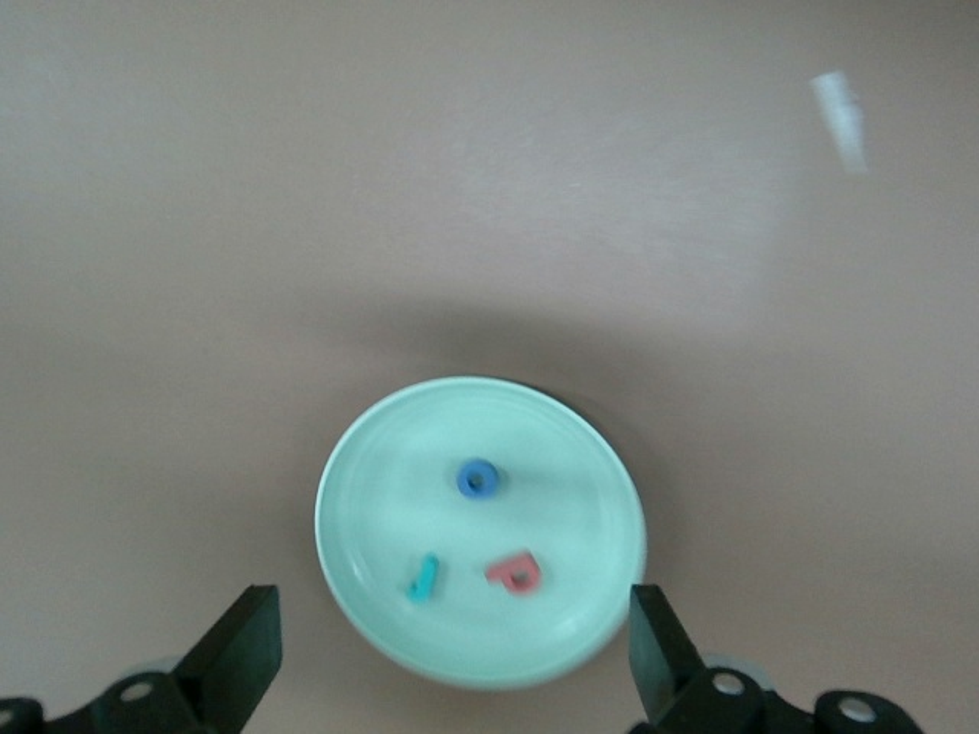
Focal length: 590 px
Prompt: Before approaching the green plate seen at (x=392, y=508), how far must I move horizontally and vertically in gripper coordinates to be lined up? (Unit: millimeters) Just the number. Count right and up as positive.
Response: [-54, -40]

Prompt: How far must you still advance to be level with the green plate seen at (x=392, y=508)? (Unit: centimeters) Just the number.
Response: 20.4

